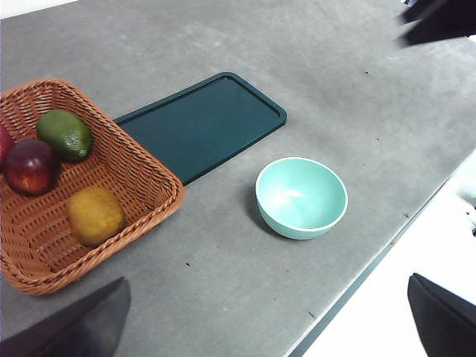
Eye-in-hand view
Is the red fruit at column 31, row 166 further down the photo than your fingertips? no
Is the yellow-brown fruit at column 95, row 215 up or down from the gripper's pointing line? down
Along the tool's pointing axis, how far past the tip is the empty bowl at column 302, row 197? 39.1 cm
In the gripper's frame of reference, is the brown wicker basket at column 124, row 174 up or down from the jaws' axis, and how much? 7.6 cm down
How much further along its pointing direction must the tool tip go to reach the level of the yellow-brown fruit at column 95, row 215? 27.3 cm
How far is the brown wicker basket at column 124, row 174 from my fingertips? 41.9 cm
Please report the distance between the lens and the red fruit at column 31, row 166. 43.4 cm
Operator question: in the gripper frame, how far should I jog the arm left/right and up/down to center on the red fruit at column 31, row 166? 27.6 cm left, 5.0 cm down
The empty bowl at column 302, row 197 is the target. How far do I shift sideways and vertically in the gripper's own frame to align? 4.3 cm right, 11.9 cm down
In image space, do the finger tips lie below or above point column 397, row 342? above
